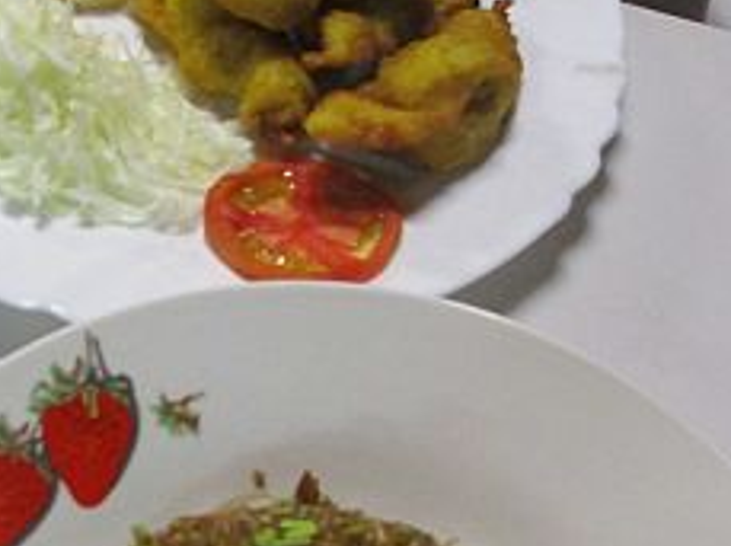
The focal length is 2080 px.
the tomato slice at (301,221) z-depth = 61.9 cm.
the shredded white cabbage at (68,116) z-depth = 61.3 cm.
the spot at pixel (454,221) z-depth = 61.1 cm.
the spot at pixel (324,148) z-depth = 62.5 cm.
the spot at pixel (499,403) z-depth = 54.3 cm.
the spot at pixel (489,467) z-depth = 54.7 cm.
